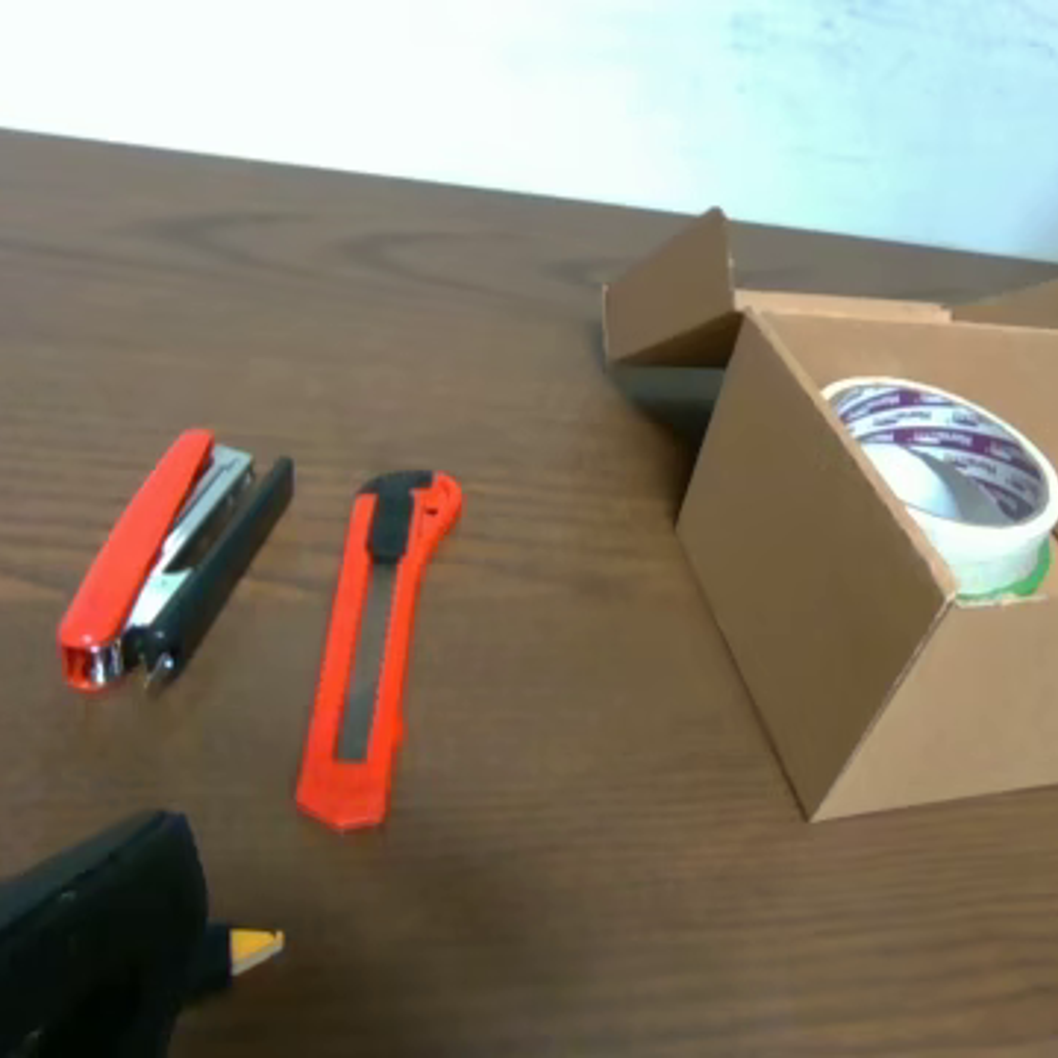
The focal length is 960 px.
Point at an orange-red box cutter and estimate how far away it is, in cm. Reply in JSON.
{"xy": [407, 504], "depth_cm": 34.1}
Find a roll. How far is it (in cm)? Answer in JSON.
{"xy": [968, 471], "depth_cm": 33.8}
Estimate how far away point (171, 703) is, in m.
0.268
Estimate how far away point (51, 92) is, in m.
0.499
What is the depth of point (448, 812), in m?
0.262
